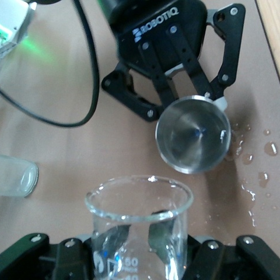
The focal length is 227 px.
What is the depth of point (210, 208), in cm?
24.1
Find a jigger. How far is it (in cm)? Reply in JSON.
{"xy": [192, 134], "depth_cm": 17.2}
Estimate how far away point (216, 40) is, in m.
0.302
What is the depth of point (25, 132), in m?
0.513
